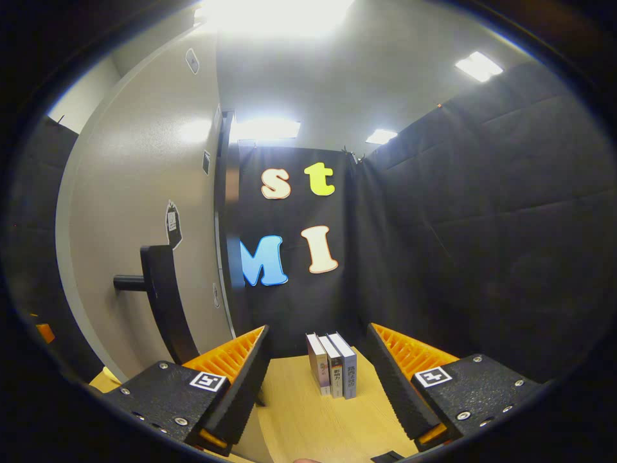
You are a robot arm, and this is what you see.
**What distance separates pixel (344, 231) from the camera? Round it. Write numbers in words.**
Forty-six inches

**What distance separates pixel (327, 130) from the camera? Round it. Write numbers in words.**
Ninety-six inches

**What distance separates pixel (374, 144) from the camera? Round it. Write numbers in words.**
One hundred two inches

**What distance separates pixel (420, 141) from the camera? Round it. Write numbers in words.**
Thirty-two inches

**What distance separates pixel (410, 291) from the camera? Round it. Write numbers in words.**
Thirty-two inches

